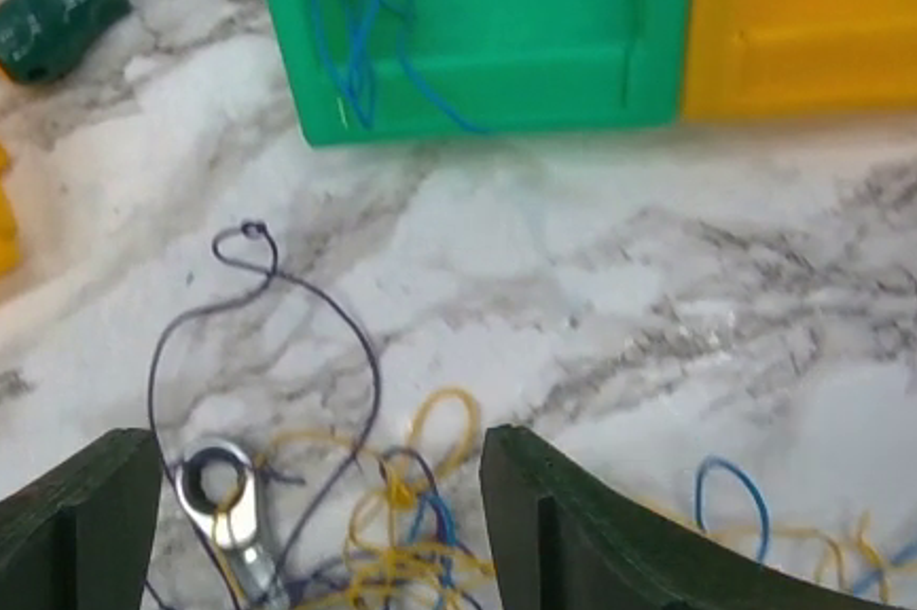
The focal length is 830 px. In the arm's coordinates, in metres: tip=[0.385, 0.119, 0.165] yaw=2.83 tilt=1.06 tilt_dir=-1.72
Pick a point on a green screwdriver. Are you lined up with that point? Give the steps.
Green screwdriver: pixel (41, 28)
Going straight down, the gripper lands at: (452, 463)
Offset right in the picture ≈ -0.150 m
Offset up in the picture ≈ 0.170 m
Picture right, in the arm's axes = (cos(yaw), sin(yaw)) = (cos(2.83), sin(2.83)) = (-0.952, 0.307)
Picture up, in the arm's axes = (-sin(yaw), cos(yaw)) = (-0.307, -0.952)
Move = offset right · picture right + offset up · picture up = -0.150 · (-0.952, 0.307) + 0.170 · (-0.307, -0.952) = (0.091, -0.208) m
Target = tip + move = (0.385, 0.119) + (0.091, -0.208) = (0.476, -0.089) m
Distance to move = √(0.091² + (-0.208)²) = 0.227 m
Lined up (within 0.02 m)? 0.227 ≥ 0.02, so no
